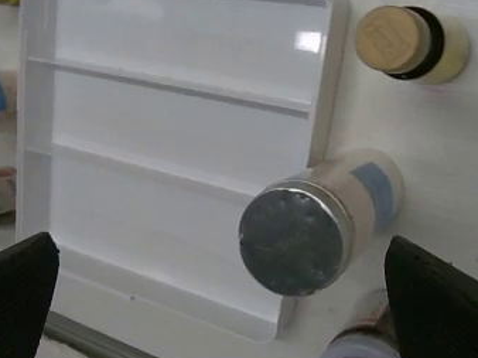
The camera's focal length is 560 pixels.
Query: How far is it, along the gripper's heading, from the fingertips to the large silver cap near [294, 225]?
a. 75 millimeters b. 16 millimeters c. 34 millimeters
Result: a.
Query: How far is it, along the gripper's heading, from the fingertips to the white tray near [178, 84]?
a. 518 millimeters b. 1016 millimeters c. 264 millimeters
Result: c.
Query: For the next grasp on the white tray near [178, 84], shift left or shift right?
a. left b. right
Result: a.
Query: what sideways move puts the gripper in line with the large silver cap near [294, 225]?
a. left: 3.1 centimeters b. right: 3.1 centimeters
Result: b.
